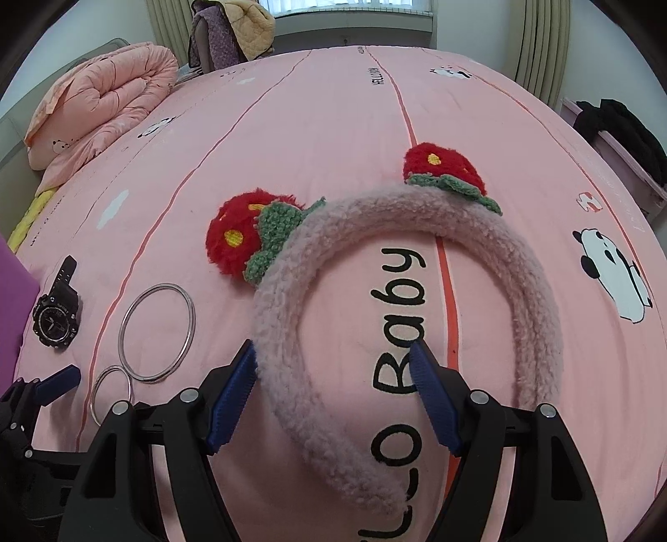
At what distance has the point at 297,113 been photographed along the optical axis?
0.977ft

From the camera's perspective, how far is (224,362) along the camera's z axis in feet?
0.406

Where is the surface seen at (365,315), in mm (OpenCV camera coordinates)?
(15, 16, 127)

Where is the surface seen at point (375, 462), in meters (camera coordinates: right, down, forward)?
(0.018, 0.078, 0.091)

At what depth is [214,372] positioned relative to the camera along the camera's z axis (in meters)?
0.088

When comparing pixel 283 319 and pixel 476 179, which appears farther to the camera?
pixel 476 179

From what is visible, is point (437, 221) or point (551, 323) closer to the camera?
point (551, 323)

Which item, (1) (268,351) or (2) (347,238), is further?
(2) (347,238)

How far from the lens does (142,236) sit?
19.5cm

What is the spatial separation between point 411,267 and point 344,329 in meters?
0.052

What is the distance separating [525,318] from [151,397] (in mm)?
214

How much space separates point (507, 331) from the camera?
0.370ft

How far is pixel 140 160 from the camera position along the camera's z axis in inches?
12.78

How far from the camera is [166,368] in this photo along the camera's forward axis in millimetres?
124

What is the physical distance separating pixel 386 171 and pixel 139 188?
31.7cm

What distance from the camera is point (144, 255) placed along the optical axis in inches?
7.05

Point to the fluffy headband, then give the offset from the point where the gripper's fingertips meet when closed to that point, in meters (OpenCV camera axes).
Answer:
[417,267], offset (0.045, -0.046, 0.010)

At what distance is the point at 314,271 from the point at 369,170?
4.68 inches
